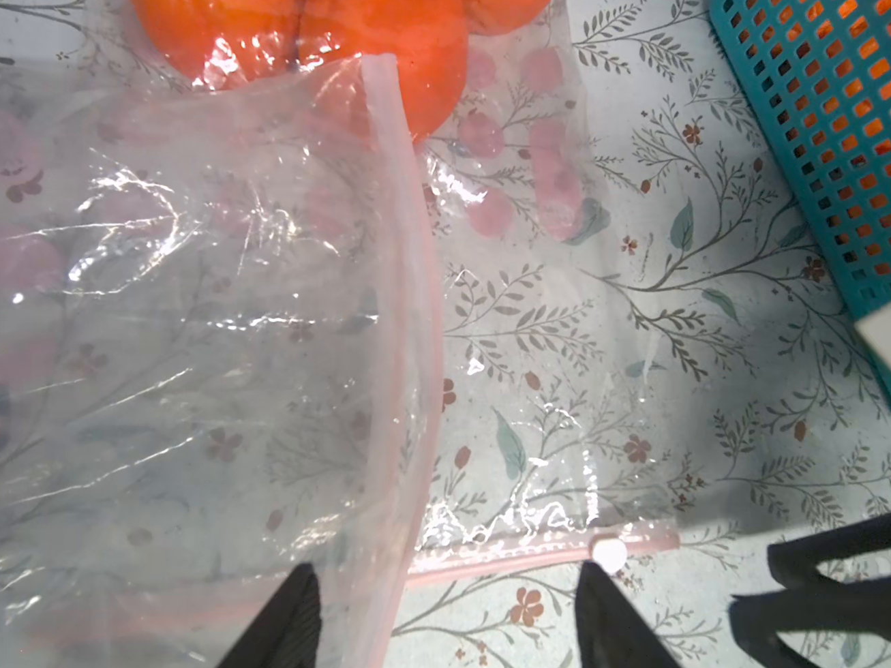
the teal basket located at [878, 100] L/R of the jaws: right
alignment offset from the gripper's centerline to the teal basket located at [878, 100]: 20.9 centimeters right; 7.9 centimeters up
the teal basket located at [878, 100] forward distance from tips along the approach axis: 18.1 centimeters
